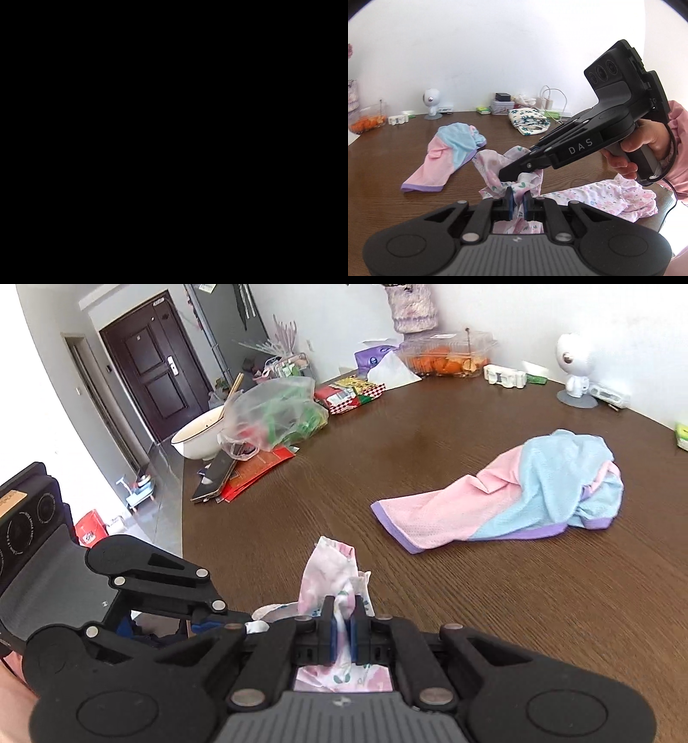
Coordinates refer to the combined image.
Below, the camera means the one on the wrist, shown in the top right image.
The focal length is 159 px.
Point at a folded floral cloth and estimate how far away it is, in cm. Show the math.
Pixel: (528, 121)
Edges: (511, 123), (548, 119)
Size in pixels = sqrt((548 - 511)**2 + (123 - 119)**2) = 37 px
Physical size ~ 14.4 cm
Depth = focal length * physical size / size in pixels = 159 * 14.4 / 37 = 61.9 cm
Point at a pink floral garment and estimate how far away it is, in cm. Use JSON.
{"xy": [611, 199], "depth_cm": 30.6}
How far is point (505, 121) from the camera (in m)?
0.669
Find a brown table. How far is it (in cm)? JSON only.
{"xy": [390, 169], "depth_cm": 30.4}
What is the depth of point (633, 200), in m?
0.295
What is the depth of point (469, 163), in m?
0.379
